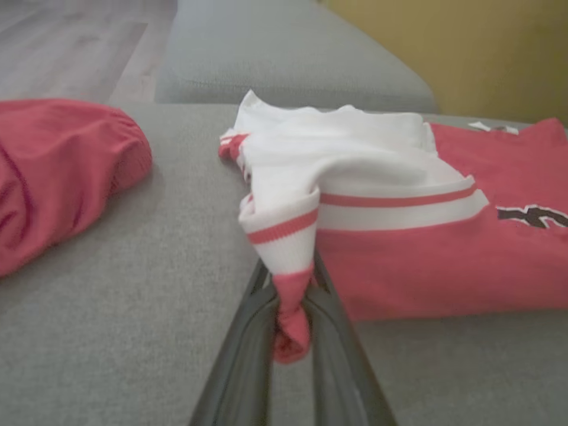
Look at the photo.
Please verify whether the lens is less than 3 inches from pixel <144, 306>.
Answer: No
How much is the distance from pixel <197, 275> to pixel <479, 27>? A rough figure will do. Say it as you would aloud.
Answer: Twenty-seven inches
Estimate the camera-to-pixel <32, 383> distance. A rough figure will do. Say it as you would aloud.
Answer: Five inches
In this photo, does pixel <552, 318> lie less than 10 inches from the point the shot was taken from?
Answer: Yes
